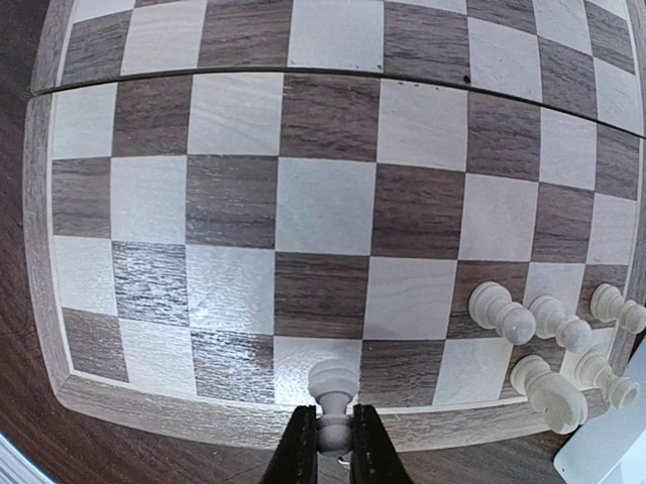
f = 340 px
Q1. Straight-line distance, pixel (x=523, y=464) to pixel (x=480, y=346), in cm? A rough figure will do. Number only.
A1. 13

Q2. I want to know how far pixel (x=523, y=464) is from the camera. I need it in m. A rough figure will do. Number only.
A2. 0.16

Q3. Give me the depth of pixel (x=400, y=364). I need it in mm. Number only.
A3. 116

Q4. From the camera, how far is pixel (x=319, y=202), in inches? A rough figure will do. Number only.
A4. 4

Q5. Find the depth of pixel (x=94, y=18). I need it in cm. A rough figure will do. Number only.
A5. 9

